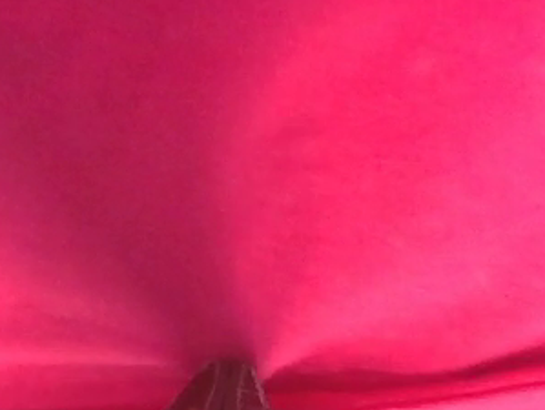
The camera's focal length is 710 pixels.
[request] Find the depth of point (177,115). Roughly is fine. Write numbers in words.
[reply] Thirteen centimetres
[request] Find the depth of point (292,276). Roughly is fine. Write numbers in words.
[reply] Fifteen centimetres
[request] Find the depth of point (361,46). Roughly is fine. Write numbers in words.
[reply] Thirteen centimetres
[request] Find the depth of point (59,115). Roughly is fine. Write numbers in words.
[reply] Thirteen centimetres
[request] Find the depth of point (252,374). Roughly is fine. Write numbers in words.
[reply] Fifteen centimetres
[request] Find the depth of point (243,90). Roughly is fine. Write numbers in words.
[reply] Thirteen centimetres
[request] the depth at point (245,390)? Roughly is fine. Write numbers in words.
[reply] Fourteen centimetres
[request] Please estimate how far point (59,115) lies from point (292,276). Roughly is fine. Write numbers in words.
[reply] Six centimetres
